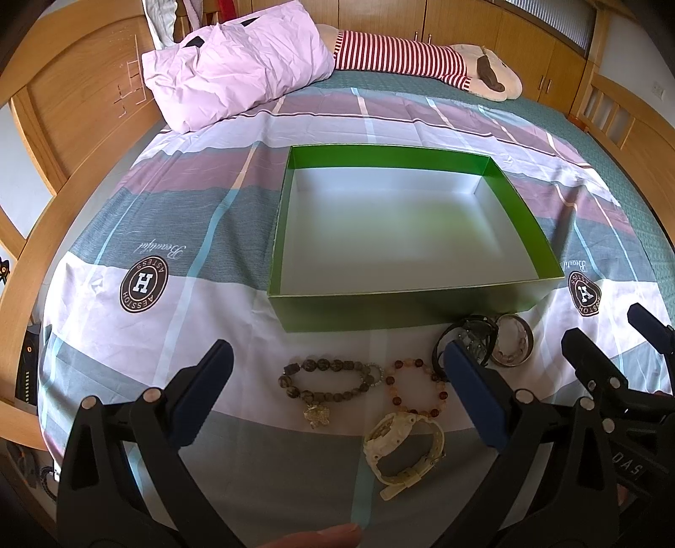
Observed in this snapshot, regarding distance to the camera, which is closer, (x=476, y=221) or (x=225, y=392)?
(x=225, y=392)

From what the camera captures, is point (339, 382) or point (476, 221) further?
point (476, 221)

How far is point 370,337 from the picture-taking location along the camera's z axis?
0.769ft

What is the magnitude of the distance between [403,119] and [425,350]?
49.6 cm

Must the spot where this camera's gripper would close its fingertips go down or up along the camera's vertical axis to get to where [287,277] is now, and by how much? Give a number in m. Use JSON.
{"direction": "up", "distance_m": 0.025}

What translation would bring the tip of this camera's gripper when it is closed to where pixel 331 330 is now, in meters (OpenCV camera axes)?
(-0.005, 0.022, 0.103)

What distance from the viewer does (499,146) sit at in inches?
18.33

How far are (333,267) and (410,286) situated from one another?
83 mm

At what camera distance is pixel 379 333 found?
0.775 ft

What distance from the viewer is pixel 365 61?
0.73m

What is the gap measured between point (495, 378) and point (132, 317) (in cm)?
33.9

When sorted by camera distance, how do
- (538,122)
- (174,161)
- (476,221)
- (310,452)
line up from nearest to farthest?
(310,452) < (476,221) < (174,161) < (538,122)

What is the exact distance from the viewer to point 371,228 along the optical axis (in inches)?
12.09

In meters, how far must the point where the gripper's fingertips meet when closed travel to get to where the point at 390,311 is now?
0.08

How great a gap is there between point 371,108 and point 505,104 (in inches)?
26.04

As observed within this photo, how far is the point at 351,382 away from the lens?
211mm

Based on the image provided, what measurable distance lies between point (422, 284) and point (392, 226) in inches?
3.38

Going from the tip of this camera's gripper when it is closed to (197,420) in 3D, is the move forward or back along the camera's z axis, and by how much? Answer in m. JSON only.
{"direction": "back", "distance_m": 0.061}

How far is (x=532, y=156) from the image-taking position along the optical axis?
1.533 ft

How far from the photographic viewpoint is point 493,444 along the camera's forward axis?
0.06 metres

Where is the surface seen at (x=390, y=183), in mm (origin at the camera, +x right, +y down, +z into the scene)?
(73, -117, 337)

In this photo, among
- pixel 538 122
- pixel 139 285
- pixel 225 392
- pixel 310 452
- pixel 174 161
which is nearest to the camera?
pixel 310 452

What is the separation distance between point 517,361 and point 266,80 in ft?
2.35

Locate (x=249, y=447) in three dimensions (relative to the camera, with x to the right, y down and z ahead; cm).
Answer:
(-7.4, 15.2, 17.4)

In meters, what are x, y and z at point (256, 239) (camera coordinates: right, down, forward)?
(-0.095, -0.034, 0.296)

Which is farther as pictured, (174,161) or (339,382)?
(174,161)

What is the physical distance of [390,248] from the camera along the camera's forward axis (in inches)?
11.46
